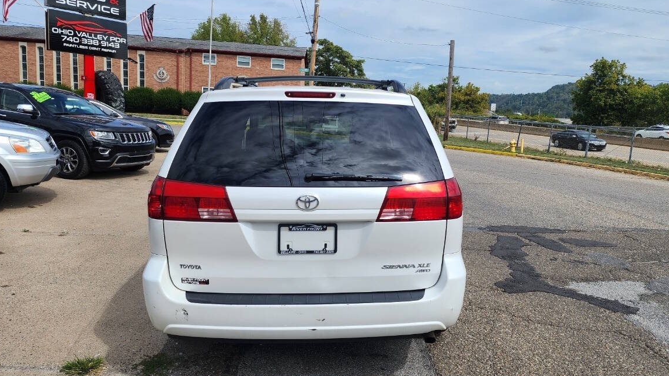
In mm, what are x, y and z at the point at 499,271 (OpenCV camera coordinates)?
(1705, 868, 5322)

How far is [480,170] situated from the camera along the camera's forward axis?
15.1m

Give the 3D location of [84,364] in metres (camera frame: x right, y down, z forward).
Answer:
(-1.52, 1.07, 3.20)

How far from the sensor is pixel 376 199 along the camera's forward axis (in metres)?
2.78

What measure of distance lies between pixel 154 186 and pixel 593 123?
6289 centimetres

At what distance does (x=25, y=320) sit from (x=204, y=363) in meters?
1.53

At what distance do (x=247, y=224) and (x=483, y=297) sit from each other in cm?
261

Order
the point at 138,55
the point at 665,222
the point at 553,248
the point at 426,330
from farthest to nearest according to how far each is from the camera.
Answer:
the point at 138,55 > the point at 665,222 > the point at 553,248 > the point at 426,330

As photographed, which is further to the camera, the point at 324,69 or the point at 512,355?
the point at 324,69

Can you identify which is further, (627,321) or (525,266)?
(525,266)

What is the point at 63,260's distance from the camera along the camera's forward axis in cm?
529

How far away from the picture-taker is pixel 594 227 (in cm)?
762

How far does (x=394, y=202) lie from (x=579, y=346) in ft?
6.29

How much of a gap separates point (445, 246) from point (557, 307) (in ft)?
6.53

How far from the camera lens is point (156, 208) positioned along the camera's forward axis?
285cm

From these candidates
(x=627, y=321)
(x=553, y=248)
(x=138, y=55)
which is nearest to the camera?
(x=627, y=321)

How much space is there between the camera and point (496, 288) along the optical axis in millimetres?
4800

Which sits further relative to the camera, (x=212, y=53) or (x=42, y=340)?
(x=212, y=53)

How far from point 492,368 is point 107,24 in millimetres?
21589

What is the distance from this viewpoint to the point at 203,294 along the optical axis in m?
2.86

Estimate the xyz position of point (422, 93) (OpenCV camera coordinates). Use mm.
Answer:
(12302, -13226, 72097)

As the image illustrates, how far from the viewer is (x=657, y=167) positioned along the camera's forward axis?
18.2 m

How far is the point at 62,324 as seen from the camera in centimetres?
381
